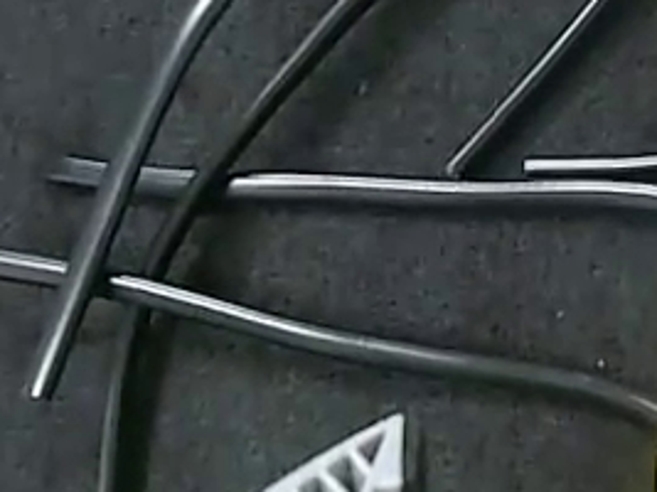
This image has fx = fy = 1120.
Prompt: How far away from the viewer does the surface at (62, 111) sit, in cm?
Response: 20.3 centimeters or so.

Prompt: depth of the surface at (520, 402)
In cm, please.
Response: Approximately 16.0 centimeters.

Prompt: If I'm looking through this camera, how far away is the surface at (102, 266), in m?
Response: The surface at (102, 266) sits about 0.174 meters away.

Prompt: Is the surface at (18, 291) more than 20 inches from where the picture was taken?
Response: No.

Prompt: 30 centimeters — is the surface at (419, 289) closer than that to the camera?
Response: Yes.

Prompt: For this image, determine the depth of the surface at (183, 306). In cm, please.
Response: It's 17.6 centimeters away.

